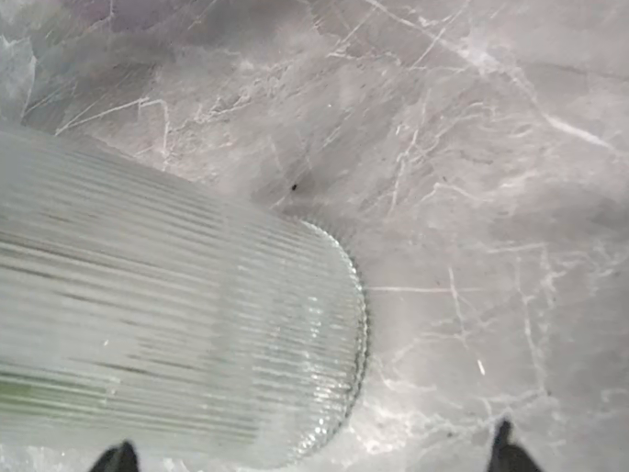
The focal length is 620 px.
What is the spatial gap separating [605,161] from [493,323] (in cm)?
5.8

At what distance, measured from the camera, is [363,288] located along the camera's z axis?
0.768 ft

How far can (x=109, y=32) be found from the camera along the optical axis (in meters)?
0.409

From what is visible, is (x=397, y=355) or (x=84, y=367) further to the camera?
(x=397, y=355)

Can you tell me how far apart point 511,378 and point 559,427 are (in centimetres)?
1.8

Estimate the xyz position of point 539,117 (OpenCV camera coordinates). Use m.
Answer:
(0.076, -0.039, 0.206)

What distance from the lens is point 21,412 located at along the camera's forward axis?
0.485 ft

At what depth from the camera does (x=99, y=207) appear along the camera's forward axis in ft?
0.527

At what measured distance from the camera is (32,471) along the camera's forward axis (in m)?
0.334

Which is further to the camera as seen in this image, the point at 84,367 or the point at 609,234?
the point at 609,234

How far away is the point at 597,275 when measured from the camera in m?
0.186

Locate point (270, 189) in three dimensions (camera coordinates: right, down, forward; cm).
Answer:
(-1.9, -2.1, 27.5)

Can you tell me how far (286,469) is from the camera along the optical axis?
0.238 m

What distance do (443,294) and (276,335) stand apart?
59 mm

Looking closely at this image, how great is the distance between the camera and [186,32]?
1.144 ft

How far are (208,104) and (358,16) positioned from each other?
0.314 feet

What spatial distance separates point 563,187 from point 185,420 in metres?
0.130

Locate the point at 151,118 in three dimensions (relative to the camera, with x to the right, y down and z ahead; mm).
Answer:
(-92, -64, 347)

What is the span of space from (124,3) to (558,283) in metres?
0.338

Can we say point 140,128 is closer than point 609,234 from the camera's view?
No

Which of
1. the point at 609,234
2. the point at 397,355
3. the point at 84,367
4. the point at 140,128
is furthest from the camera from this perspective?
the point at 140,128

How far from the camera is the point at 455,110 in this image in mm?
226

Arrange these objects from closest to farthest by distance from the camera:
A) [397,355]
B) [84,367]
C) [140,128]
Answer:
[84,367], [397,355], [140,128]
